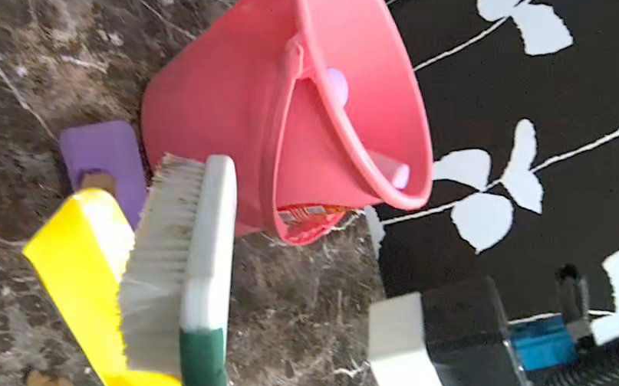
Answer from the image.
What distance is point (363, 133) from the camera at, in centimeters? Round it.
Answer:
~49 centimeters
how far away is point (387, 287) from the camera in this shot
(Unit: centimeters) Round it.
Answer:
~85 centimeters
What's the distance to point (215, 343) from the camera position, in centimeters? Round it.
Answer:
~11 centimeters
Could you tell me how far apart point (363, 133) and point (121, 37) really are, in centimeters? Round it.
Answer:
~23 centimeters
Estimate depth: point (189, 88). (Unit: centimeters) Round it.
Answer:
~38 centimeters
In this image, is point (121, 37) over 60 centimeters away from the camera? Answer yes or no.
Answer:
no
